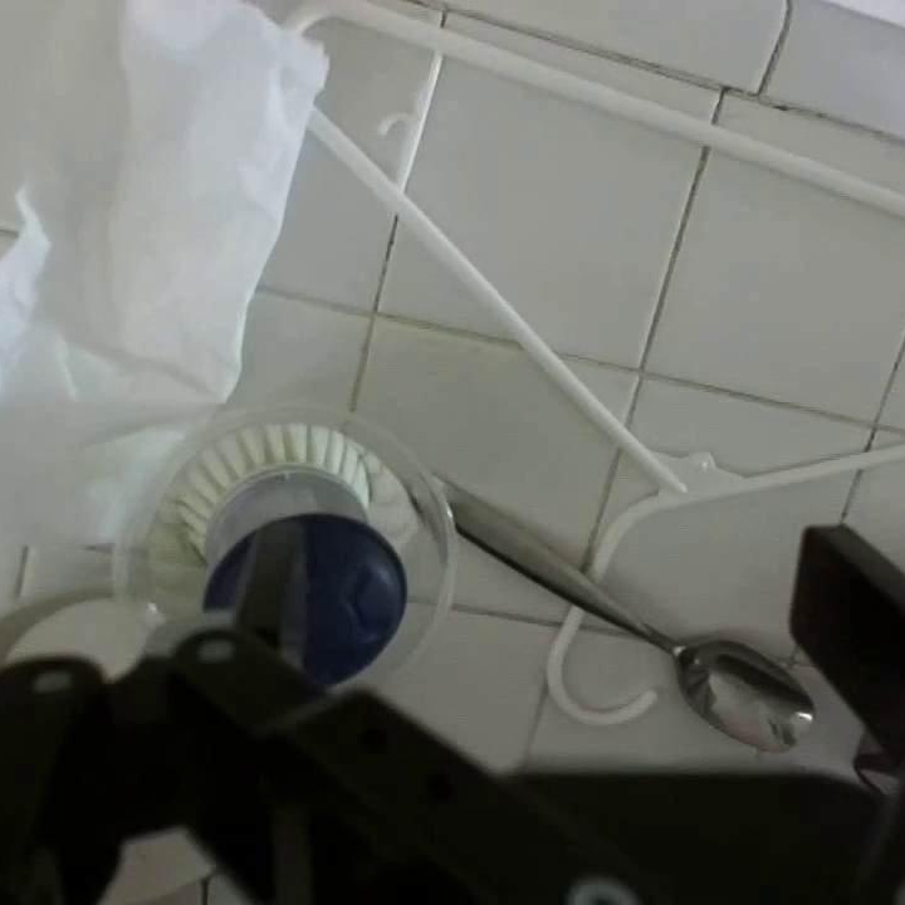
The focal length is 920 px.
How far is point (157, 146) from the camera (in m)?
0.305
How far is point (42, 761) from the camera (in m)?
0.094
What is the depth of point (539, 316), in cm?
35.8
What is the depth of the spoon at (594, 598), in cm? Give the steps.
Actual span ≈ 18.2 cm
Edge pixels: (450, 507), (804, 732)
Apparent span = √((804 − 450)² + (732 − 507)²) = 419 px
Distance from the camera = focal length × actual span / apparent span = 920 × 18.2 / 419 = 40.0 cm
